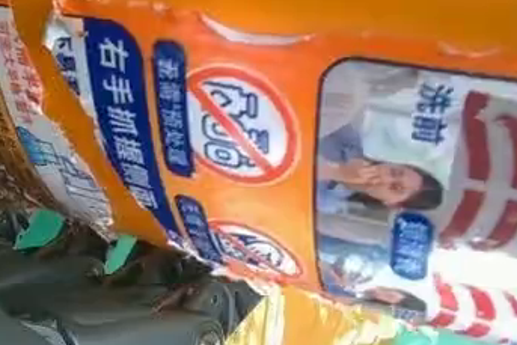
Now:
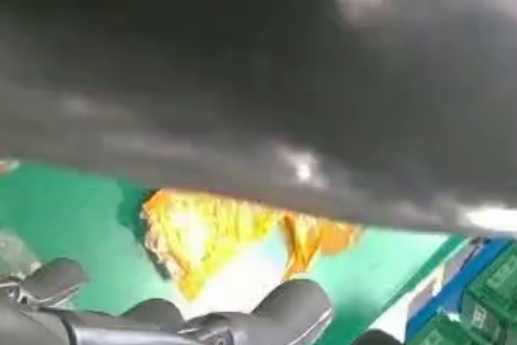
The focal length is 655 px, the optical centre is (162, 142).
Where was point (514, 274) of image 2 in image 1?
out of view
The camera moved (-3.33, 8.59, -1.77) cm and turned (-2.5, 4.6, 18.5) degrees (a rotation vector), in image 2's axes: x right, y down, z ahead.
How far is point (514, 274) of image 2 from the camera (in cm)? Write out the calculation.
Same point in image 1: out of view, so can't triangulate
Depth by eye ≈ 277.0 cm
